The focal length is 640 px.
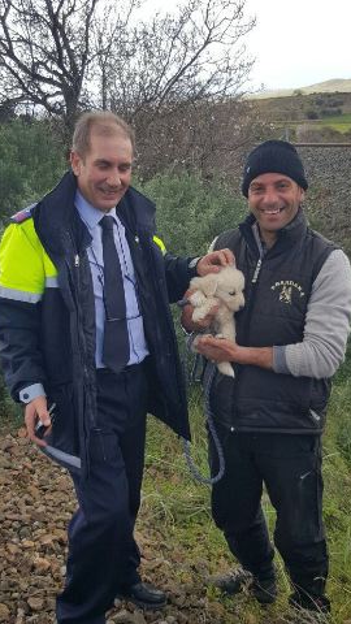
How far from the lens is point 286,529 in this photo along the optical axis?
2.70m

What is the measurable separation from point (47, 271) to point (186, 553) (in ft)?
6.84

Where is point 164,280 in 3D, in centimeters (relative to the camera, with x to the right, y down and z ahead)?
(-5, -14, 275)

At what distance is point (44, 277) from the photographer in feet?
7.90

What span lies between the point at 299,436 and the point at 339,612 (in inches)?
47.4

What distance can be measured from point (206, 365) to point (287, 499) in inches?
26.9

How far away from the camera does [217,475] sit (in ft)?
9.44

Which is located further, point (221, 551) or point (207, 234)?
point (207, 234)

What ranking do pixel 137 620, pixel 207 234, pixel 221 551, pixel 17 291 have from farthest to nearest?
1. pixel 207 234
2. pixel 221 551
3. pixel 137 620
4. pixel 17 291

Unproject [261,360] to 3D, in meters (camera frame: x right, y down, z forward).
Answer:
(0.34, 0.19, 2.50)

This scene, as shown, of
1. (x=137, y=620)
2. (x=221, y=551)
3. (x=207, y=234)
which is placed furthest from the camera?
(x=207, y=234)

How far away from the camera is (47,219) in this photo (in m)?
2.40

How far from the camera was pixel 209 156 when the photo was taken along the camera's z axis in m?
11.1

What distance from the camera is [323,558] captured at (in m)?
2.79

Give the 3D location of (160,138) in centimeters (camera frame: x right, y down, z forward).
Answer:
(-24, -284, 1057)

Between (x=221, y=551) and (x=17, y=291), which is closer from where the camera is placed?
(x=17, y=291)

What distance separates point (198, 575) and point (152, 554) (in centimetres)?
31

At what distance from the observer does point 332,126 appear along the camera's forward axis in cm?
2434

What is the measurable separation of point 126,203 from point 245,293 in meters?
0.63

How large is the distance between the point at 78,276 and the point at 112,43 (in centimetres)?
975

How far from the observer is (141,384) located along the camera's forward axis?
273 cm

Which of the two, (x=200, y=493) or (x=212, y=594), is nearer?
(x=212, y=594)

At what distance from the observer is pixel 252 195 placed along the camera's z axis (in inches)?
103
